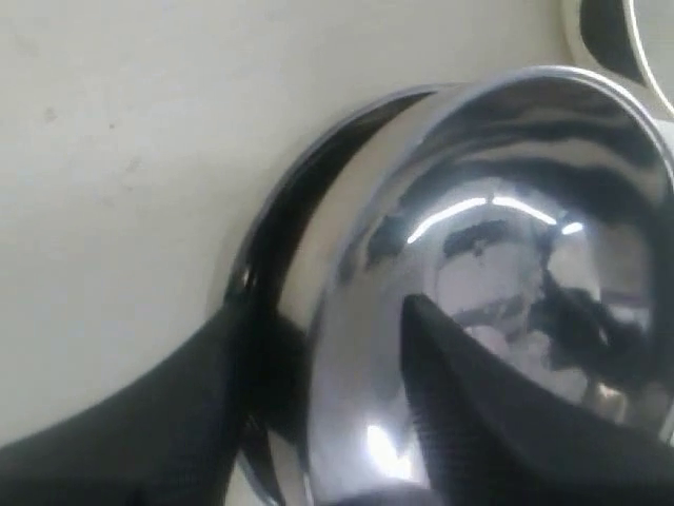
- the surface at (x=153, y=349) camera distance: 0.179 metres
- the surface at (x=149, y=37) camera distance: 0.173 metres
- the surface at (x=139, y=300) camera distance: 0.176 metres
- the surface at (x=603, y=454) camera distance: 0.062 metres
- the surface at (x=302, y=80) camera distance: 0.195 metres
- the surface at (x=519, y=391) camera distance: 0.082 metres
